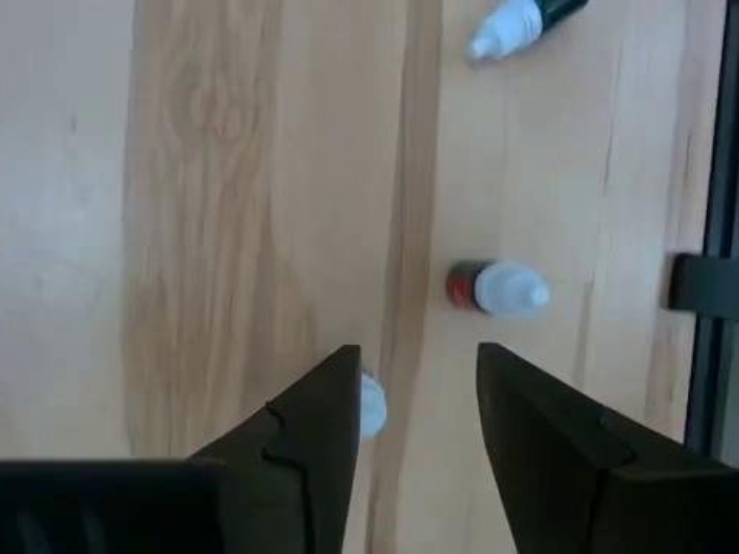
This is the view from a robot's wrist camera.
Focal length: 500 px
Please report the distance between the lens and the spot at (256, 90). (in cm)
Around 16.8 centimetres.
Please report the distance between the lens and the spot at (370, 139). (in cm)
Around 17.8 centimetres.
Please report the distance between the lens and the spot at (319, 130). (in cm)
Around 17.4 centimetres.
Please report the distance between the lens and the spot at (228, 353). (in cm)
Around 17.1 centimetres.
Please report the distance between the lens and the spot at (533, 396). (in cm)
Around 7.8 centimetres.
